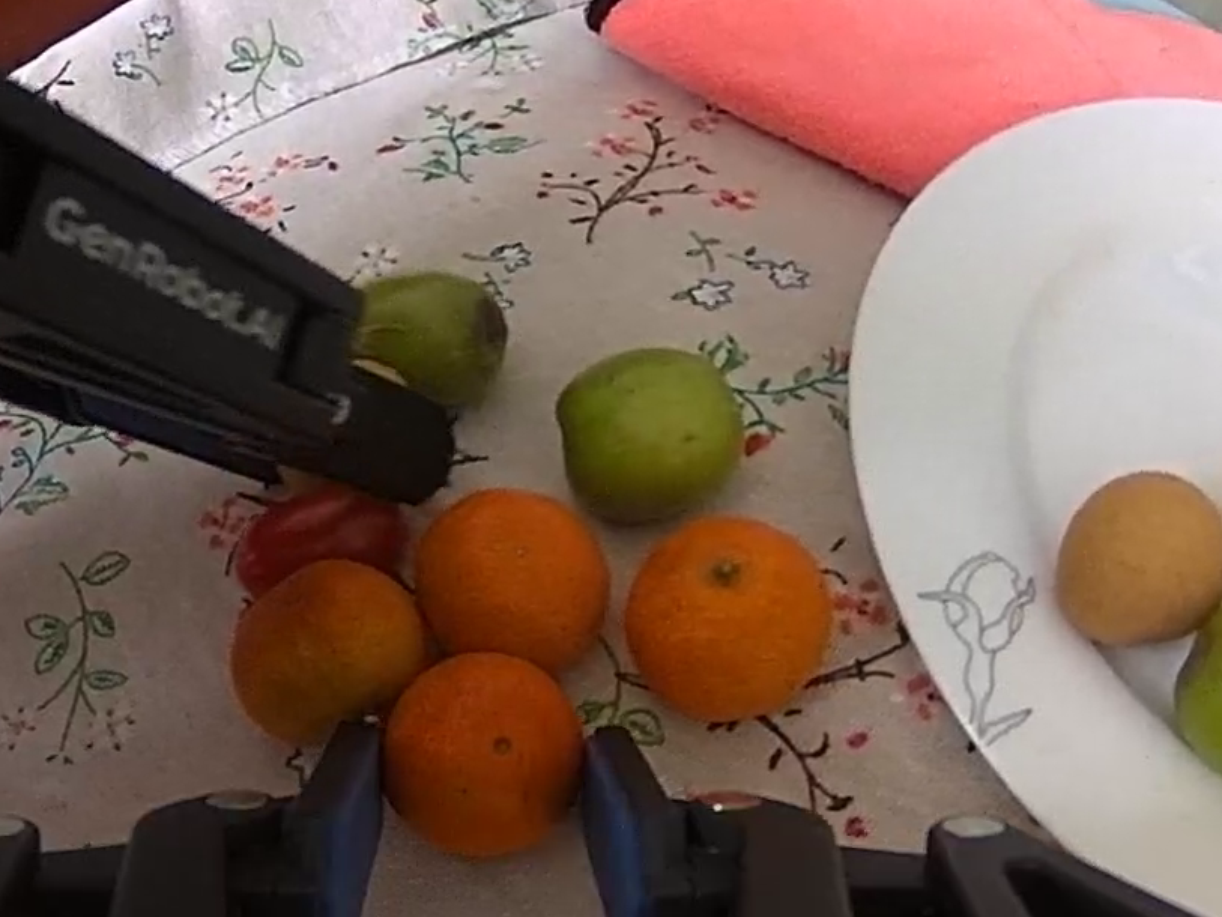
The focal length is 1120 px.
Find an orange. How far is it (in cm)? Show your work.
Location: (487, 735)
Edges: (483, 653), (483, 857)
Size in the image = 857 - 653 = 204 px
True size ~ 2.7 cm
Distance = focal length * true size / size in the image = 1120 * 2.7 / 204 = 14.8 cm
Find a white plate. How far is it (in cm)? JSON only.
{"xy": [1197, 287], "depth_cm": 20.2}
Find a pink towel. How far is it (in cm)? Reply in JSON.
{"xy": [880, 29], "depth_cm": 25.2}
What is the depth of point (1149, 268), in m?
0.207
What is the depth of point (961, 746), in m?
0.163
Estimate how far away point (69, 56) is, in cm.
29.8
